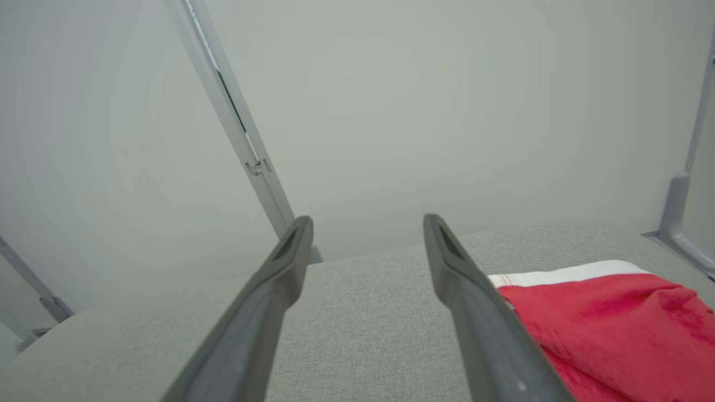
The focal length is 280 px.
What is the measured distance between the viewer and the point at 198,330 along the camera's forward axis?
1.289 ft

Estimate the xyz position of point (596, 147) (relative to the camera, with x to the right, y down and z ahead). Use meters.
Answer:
(0.538, -0.121, 0.606)

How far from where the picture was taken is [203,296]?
1.560ft

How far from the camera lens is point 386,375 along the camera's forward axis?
0.263m

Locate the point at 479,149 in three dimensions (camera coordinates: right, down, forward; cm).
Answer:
(28.1, -11.7, 63.4)

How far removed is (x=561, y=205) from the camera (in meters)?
0.673

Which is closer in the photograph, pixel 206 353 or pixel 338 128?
pixel 206 353

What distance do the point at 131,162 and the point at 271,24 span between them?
0.533 m

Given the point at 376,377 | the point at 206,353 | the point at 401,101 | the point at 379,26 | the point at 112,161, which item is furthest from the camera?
the point at 112,161

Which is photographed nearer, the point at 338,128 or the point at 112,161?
the point at 338,128

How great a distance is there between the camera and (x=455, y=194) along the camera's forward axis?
0.687 meters

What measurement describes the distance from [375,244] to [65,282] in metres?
1.157

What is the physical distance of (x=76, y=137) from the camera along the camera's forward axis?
2.348 feet

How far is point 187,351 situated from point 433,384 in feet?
1.033

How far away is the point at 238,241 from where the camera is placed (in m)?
0.815

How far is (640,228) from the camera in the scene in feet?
2.224

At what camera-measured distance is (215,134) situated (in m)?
0.680

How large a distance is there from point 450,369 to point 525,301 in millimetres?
94

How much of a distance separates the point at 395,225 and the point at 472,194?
20.7cm

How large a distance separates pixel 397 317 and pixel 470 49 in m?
0.527

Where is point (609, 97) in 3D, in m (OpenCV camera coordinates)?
(0.529, -0.218, 0.559)

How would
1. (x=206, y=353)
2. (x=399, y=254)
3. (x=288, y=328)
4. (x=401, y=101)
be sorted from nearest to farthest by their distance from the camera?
(x=206, y=353) < (x=288, y=328) < (x=399, y=254) < (x=401, y=101)
